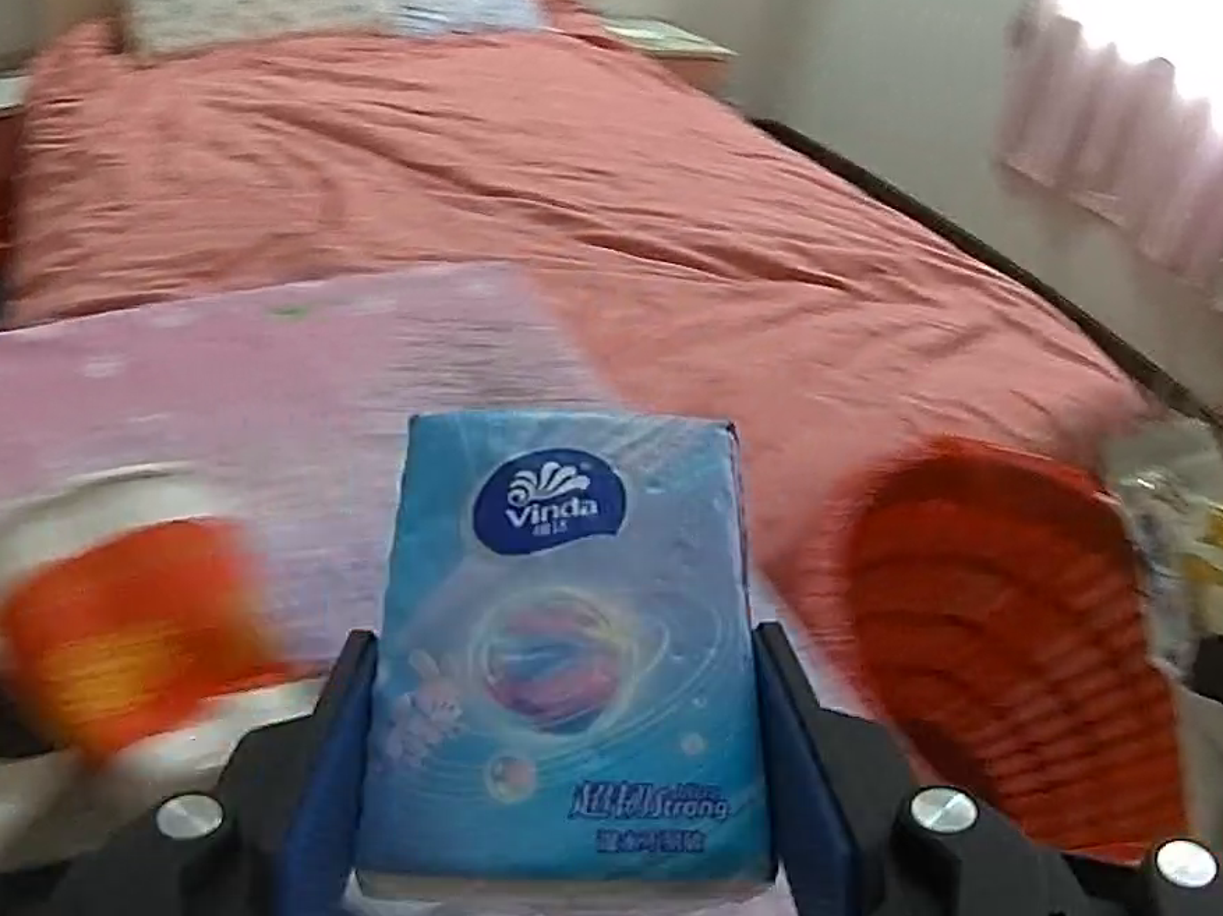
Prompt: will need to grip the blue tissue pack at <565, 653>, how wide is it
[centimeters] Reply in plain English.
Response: Width-wise, the blue tissue pack at <565, 653> comes in at 4.6cm.

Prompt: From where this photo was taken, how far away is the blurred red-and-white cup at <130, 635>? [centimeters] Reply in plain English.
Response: Seen from the camera, the blurred red-and-white cup at <130, 635> lies at a depth of 18.9cm.

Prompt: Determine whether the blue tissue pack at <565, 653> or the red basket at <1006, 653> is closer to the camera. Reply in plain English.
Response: Comparing the blue tissue pack at <565, 653> with the red basket at <1006, 653>, the nearer to the camera is the blue tissue pack.

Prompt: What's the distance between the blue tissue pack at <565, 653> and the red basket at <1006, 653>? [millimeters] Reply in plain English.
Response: A straight line from the blue tissue pack at <565, 653> to the red basket at <1006, 653> would be 501mm long.

